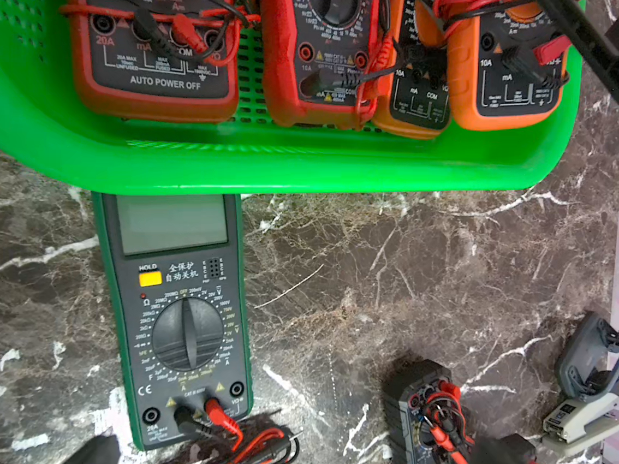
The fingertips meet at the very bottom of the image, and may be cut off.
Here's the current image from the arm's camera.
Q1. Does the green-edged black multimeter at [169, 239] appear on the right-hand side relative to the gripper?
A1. no

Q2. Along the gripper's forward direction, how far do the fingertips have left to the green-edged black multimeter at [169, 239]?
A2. 0.141 m

